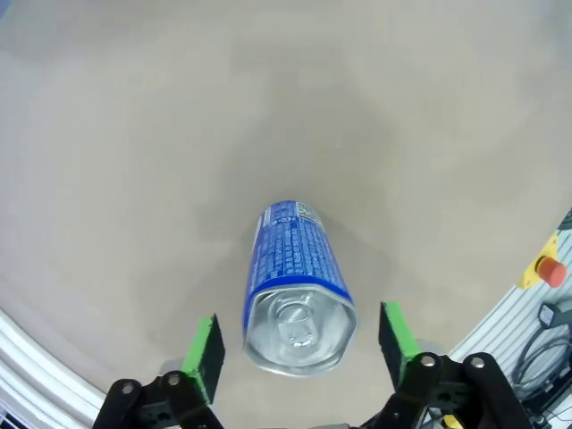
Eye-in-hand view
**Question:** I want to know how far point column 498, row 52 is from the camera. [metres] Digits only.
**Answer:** 0.212

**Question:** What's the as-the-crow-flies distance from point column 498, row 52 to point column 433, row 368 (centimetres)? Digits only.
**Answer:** 27.0

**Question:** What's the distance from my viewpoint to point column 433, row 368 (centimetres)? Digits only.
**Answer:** 9.3

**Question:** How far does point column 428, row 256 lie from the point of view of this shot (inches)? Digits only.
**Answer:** 10.7

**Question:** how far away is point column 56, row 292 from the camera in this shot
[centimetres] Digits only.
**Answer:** 26.4

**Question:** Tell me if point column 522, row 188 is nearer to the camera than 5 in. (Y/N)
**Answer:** N

